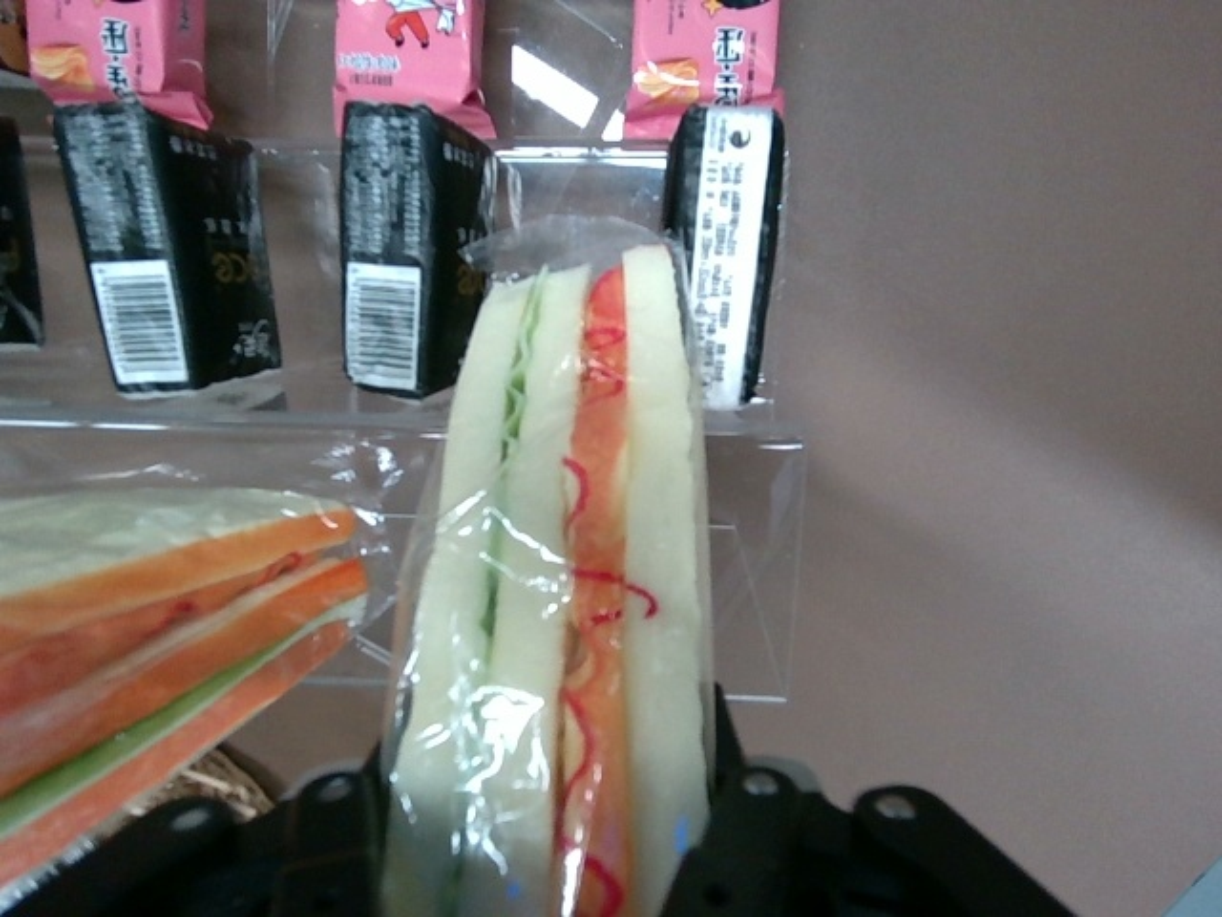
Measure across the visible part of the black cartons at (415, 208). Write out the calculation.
Actual size ≈ 7.2 cm
Endpoints: (404, 395), (422, 107)
Size in pixels = sqrt((422 - 404)^2 + (395 - 107)^2) = 289 px
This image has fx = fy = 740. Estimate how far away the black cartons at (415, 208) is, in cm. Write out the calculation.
Distance = focal length * actual size / size in pixels = 740 * 7.2 / 289 = 18.4 cm
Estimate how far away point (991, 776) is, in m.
0.371
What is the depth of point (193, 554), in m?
0.157
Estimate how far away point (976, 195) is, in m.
0.314
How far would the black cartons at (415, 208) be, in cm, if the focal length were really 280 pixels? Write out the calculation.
Distance = focal length * actual size / size in pixels = 280 * 7.2 / 289 = 7.0 cm
